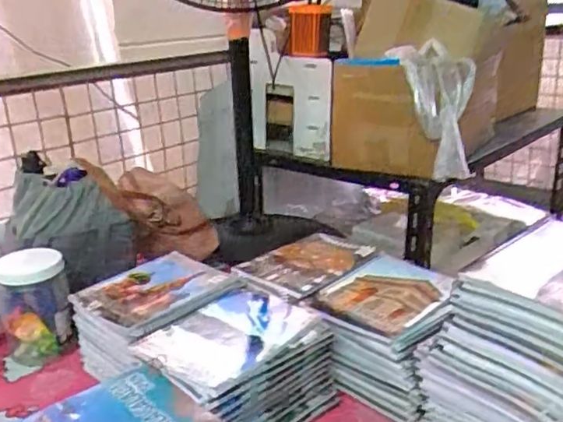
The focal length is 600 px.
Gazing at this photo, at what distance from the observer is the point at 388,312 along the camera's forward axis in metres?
0.782

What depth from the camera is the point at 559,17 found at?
64.02 inches

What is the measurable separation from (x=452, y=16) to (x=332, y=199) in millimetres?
708

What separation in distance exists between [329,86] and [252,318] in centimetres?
60.7

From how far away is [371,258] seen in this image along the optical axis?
91.7 cm

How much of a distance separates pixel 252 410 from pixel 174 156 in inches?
31.63

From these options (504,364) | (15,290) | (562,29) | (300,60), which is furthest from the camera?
(562,29)

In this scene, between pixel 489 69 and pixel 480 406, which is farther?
pixel 489 69

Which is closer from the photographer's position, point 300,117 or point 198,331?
point 198,331

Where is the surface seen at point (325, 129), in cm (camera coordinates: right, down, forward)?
(9.2, -17.2, 127.5)

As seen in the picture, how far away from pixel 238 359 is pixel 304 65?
75.9 centimetres

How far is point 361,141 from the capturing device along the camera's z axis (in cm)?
117.1

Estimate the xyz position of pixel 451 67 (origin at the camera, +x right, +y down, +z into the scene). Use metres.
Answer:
(0.298, -0.253, 1.066)

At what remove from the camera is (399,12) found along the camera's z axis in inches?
46.79

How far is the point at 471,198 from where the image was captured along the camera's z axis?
5.630 ft

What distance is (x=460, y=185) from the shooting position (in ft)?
6.127

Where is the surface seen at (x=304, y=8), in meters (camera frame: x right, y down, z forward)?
(0.049, -0.426, 1.265)

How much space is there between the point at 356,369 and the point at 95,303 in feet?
1.199

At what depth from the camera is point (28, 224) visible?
3.389ft

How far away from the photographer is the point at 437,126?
41.92 inches

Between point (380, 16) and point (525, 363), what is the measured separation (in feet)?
2.675

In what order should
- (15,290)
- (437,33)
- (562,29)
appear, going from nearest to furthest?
(15,290) → (437,33) → (562,29)

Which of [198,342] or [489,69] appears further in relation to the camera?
[489,69]
